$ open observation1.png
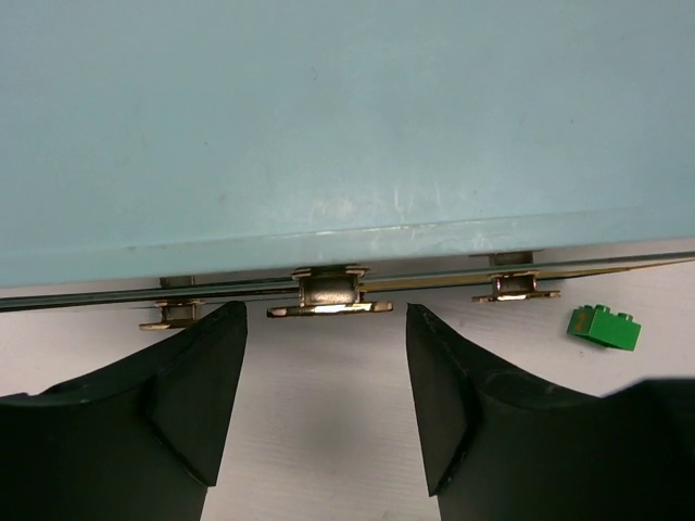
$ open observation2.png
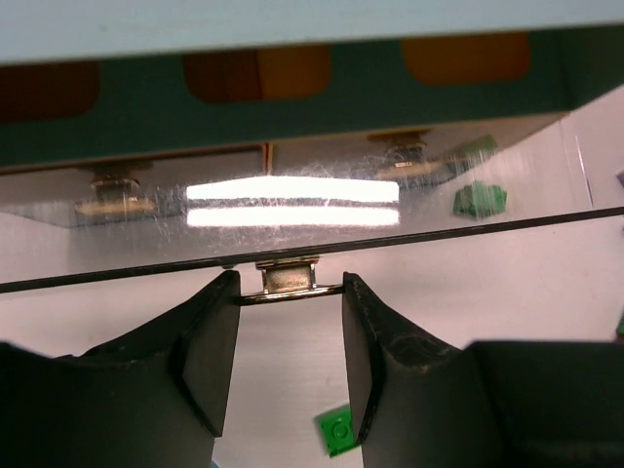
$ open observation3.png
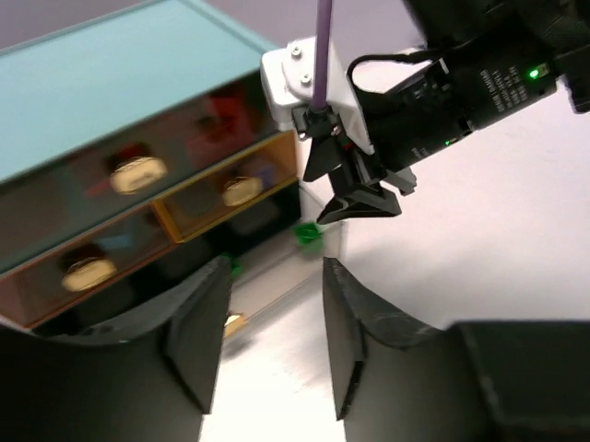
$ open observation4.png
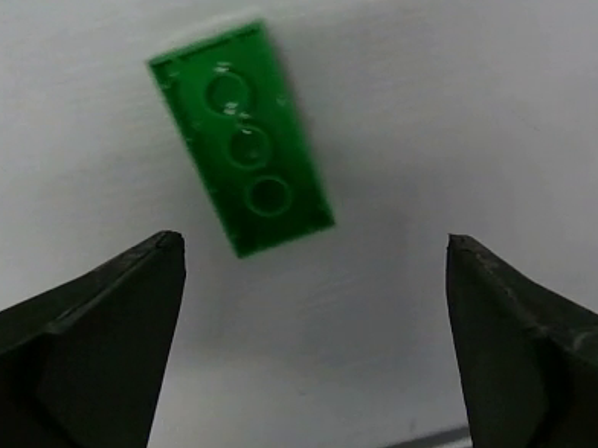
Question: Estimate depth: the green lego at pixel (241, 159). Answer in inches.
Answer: Roughly 6.8 in.

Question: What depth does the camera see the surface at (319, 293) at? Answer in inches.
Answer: Around 8.1 in.

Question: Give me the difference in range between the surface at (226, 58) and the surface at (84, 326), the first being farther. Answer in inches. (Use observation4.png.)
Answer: 2.6 in farther.

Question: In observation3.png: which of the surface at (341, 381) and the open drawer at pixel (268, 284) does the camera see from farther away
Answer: The open drawer at pixel (268, 284) is further.

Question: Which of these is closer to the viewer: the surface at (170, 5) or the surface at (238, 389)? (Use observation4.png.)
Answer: The surface at (170, 5) is the nearer one.

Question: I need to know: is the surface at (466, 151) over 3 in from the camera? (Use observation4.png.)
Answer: Yes.

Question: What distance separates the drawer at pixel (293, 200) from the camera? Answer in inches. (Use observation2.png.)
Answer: About 13.3 in.

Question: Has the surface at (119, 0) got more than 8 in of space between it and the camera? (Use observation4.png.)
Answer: No.

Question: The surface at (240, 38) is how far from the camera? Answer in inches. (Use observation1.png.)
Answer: Estimated at 4.2 in.

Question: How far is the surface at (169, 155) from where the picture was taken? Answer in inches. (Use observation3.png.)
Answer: About 12.5 in from the camera.

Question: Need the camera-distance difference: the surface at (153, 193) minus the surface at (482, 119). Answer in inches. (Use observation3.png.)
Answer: Around 3.9 in deeper.

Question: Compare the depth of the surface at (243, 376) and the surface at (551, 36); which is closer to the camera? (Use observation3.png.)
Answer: Looks like the surface at (551, 36).

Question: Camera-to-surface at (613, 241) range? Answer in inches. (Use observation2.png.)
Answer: Approximately 14.6 in.

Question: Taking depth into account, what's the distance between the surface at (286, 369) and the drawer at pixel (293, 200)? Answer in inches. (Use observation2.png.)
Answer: Looks like 5.7 in.

